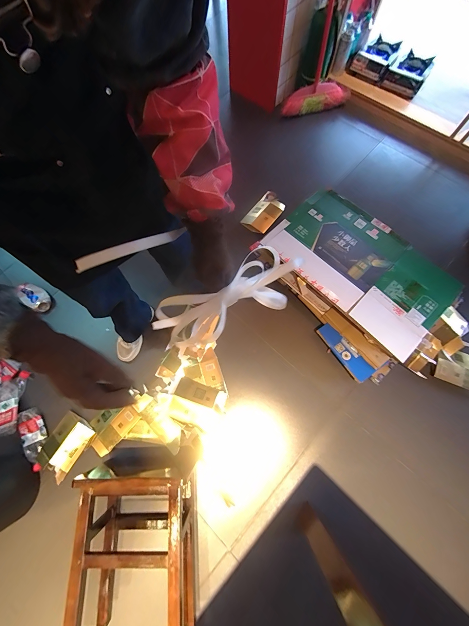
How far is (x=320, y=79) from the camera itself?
4.607 feet

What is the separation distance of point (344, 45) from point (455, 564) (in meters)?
2.261

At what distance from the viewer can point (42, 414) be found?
3.524 ft

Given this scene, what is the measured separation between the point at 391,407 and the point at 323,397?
255 millimetres

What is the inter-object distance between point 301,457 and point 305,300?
594 mm

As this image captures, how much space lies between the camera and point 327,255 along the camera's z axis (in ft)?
3.467

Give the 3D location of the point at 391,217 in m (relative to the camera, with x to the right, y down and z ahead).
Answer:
(0.897, -0.558, 1.551)

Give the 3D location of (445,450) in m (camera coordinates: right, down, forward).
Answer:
(0.795, 0.514, 1.090)

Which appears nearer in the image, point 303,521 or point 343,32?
point 303,521

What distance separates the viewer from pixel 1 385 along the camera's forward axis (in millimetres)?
1067

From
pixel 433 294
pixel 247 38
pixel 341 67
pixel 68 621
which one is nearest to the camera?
pixel 68 621

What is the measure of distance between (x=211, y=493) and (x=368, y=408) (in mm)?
658

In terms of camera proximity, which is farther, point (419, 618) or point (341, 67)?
point (341, 67)

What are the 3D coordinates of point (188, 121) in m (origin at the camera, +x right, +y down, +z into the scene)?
(-0.056, -0.229, 0.301)

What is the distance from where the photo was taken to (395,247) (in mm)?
1069

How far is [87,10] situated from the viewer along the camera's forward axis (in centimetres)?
17.3

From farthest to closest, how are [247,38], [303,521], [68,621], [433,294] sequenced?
[247,38]
[433,294]
[303,521]
[68,621]

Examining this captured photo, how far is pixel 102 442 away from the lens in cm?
101.3

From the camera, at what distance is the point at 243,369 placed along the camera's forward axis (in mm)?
1101

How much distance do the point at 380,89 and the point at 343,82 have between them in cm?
20.8

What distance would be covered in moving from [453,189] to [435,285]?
73.3cm

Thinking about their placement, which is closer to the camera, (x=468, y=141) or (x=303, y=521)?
(x=303, y=521)

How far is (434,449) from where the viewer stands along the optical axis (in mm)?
1075
